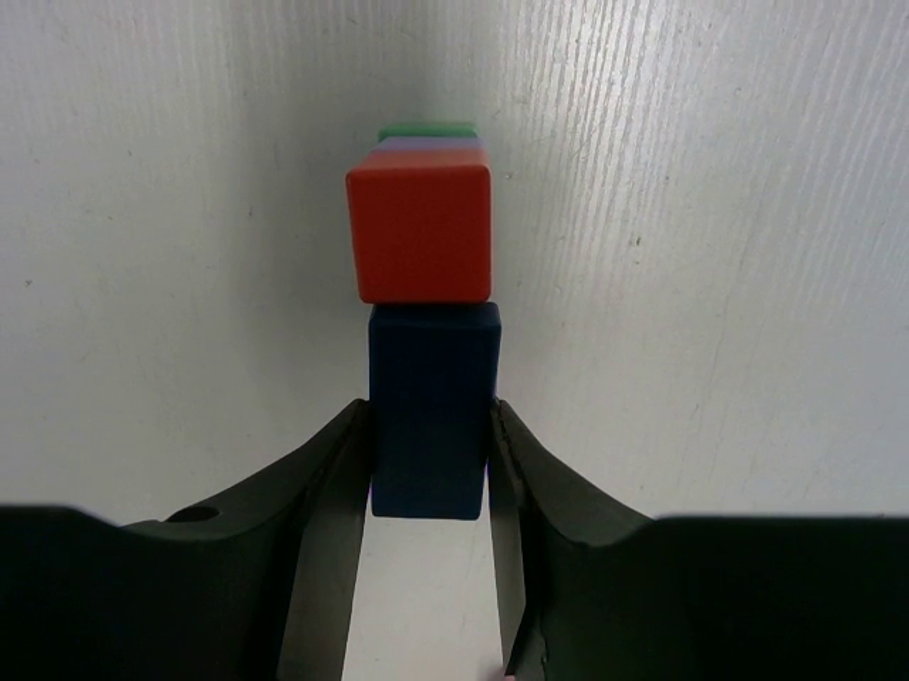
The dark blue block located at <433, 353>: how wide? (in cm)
2.8
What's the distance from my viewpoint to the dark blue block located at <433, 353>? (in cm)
12.8
